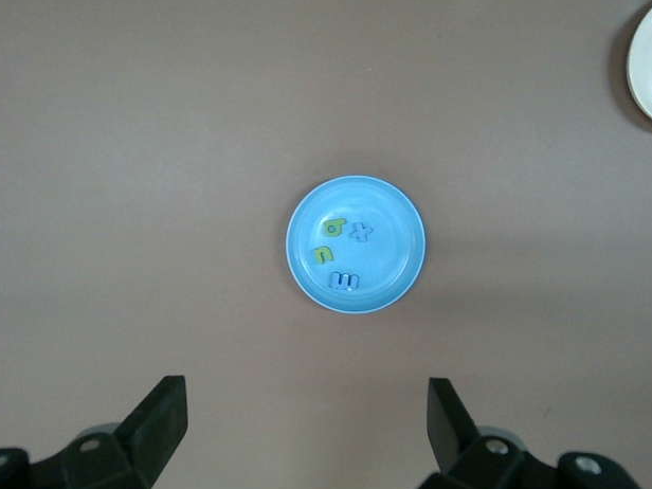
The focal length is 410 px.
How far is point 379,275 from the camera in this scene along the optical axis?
2.007 ft

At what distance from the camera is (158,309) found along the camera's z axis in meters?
0.620

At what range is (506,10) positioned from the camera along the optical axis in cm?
58.3

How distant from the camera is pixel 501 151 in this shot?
60.4 cm

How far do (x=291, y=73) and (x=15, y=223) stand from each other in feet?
1.508

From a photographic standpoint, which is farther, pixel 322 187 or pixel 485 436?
pixel 322 187

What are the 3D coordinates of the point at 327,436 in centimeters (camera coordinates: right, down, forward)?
(0.3, 30.4, 64.5)

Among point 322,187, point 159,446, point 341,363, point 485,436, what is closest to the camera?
point 485,436

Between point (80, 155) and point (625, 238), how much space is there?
825 mm

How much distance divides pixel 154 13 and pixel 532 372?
0.778m

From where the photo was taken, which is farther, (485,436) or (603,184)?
(603,184)

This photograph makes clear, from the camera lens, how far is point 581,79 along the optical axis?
1.952 feet

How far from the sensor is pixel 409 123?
59.8 centimetres

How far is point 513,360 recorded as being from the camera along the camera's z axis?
63.7 cm

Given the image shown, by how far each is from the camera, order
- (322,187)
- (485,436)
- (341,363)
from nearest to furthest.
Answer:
(485,436)
(322,187)
(341,363)

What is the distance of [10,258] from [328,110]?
0.518 metres

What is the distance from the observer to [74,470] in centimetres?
9.6

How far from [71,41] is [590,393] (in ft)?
3.095

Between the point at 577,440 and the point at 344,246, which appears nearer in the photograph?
the point at 344,246

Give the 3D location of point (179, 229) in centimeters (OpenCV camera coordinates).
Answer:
(-21.6, -2.3, 60.9)

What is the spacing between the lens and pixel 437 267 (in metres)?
0.619

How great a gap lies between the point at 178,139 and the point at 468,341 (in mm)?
531

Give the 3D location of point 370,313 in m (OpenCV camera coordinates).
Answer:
(0.069, 0.106, 0.625)
